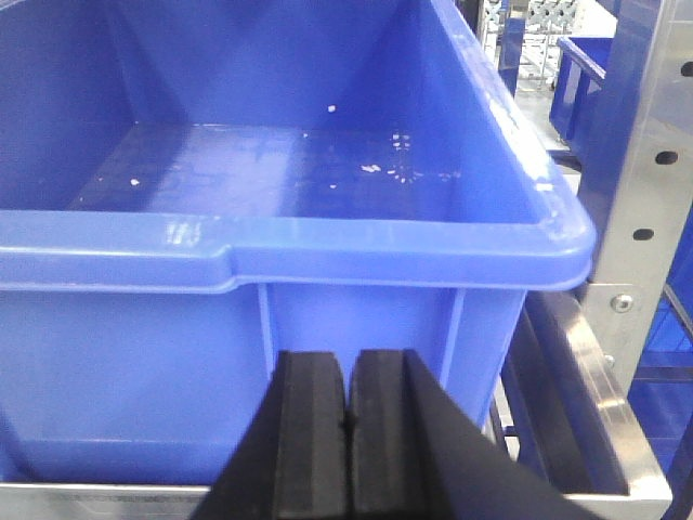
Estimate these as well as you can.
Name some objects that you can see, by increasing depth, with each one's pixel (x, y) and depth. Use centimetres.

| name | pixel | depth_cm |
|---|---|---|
| metal rack | [576, 428] | 29.5 |
| blue plastic bin | [193, 194] | 49.9 |

